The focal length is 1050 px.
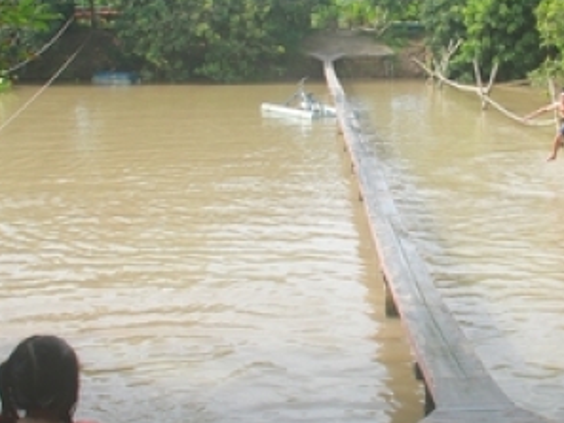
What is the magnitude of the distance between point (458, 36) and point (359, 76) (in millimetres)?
4460

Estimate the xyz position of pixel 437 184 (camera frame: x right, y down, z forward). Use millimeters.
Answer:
(2019, -345, 13455)

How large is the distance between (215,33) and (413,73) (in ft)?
21.8

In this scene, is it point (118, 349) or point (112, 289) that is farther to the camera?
point (112, 289)

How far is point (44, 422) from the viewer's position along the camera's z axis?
243cm

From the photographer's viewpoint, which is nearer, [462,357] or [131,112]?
[462,357]

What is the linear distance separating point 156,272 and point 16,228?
2543mm

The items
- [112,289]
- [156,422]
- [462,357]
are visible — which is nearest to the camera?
[462,357]

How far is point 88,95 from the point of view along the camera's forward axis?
87.1 feet

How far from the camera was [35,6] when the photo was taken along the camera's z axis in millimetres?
4087

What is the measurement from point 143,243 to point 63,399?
7.95 meters

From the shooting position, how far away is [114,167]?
1515 centimetres

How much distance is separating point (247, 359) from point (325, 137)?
11613 millimetres

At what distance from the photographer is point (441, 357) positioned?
5.02 m

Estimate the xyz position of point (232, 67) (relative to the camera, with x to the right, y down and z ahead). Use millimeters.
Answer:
(-1444, -4244, 30796)

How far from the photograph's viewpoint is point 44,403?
2422 mm

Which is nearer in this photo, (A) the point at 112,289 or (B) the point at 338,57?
(A) the point at 112,289

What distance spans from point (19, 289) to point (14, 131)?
11.0 metres

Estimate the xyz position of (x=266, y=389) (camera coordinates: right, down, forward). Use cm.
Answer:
(-9, 108, 637)

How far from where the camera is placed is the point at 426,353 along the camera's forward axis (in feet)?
16.7

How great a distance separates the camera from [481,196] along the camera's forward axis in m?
12.5

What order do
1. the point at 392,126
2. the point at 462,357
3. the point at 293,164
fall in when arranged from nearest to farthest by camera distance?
1. the point at 462,357
2. the point at 293,164
3. the point at 392,126

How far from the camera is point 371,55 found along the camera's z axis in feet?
106
